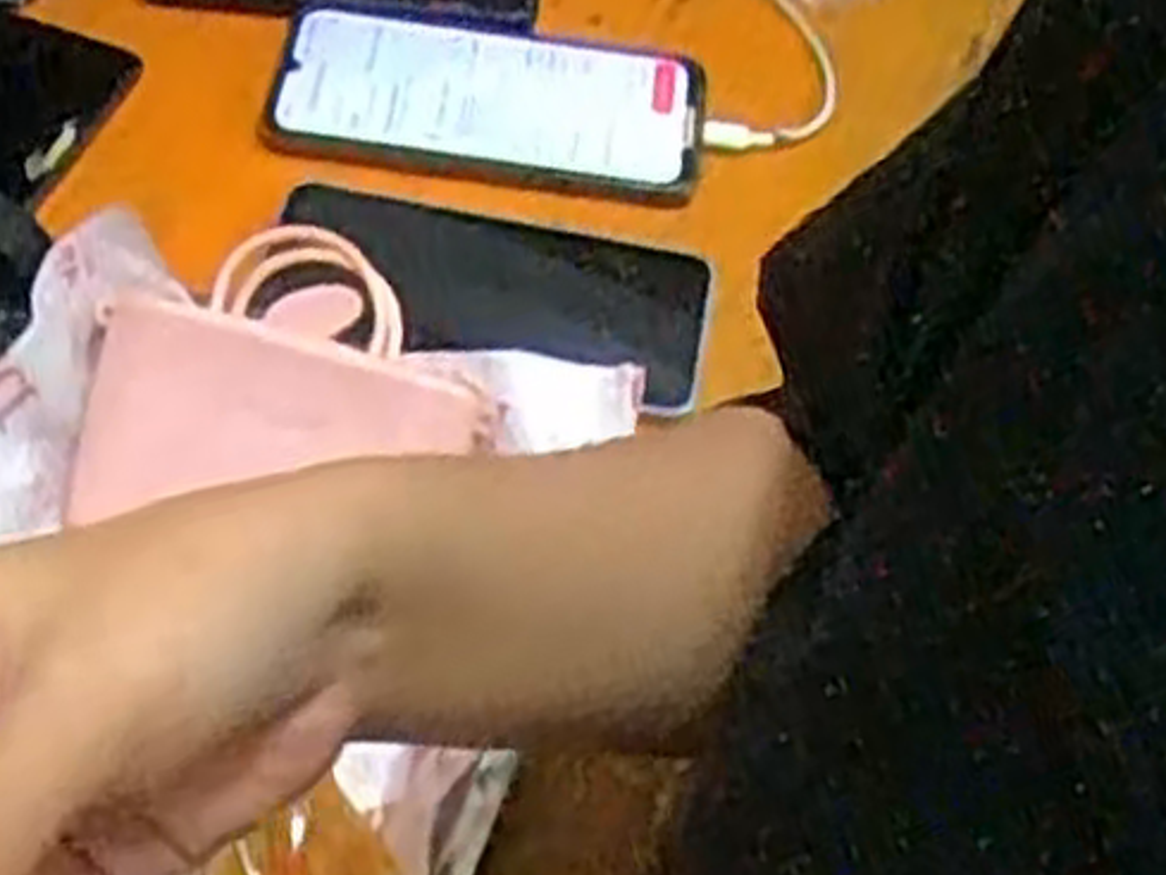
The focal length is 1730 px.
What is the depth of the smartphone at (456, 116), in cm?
69.3
